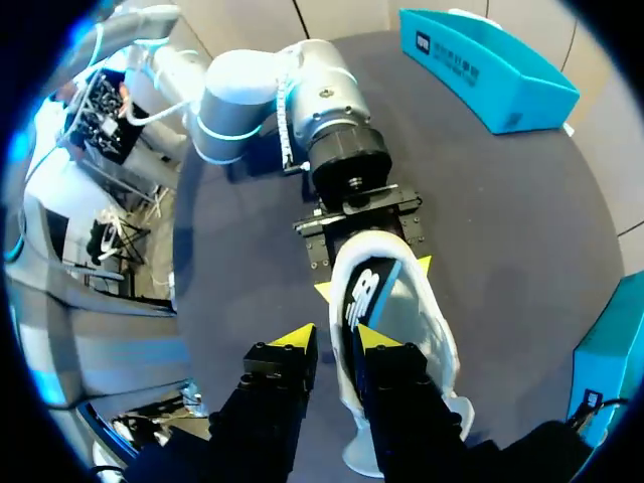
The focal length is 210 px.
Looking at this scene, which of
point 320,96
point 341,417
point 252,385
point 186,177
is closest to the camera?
point 252,385

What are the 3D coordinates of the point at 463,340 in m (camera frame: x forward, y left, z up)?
(0.205, -0.154, -0.113)

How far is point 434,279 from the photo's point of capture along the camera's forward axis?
0.232 m

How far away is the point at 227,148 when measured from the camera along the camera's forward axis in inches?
9.72

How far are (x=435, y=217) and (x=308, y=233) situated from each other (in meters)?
0.161

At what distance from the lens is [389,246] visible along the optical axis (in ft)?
0.460

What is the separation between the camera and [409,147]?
0.924 ft

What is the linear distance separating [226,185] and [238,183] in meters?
0.029

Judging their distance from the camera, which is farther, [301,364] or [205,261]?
[205,261]

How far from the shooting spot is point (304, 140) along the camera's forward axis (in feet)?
0.723

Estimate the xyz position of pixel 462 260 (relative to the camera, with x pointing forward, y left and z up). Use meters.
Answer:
(0.229, -0.156, -0.016)

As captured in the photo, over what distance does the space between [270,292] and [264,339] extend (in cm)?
6.6

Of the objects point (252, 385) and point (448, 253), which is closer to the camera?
point (252, 385)

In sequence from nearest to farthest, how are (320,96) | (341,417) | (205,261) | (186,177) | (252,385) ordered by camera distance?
1. (252,385)
2. (320,96)
3. (341,417)
4. (205,261)
5. (186,177)

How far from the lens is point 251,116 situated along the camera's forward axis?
20.9 centimetres

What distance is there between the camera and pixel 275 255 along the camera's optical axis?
11.03 inches

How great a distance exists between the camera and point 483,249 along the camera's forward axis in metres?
0.225

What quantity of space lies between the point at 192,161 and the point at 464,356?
0.631 m

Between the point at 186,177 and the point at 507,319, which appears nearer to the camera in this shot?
the point at 507,319

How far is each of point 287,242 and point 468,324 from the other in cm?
25.8

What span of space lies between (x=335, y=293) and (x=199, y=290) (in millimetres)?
264

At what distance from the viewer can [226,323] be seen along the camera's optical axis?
0.271 m

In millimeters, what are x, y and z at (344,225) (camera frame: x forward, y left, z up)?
(227, -9, 23)
